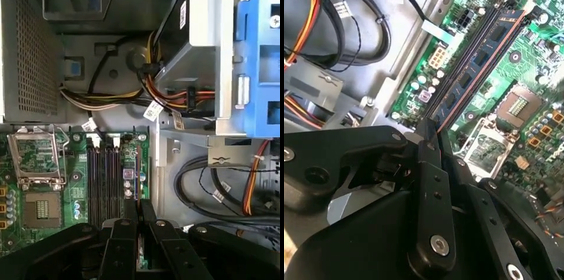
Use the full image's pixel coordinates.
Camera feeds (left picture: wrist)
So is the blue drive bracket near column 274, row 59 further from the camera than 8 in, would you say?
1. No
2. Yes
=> 1
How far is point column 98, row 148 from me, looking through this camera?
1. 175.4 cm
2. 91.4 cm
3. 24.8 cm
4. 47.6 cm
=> 3
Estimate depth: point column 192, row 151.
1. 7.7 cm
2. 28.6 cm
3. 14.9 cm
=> 2
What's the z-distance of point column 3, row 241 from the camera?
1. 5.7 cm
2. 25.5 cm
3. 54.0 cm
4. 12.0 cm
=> 2
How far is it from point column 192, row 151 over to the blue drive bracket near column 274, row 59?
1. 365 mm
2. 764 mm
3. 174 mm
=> 3
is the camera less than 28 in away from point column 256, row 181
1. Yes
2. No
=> 1
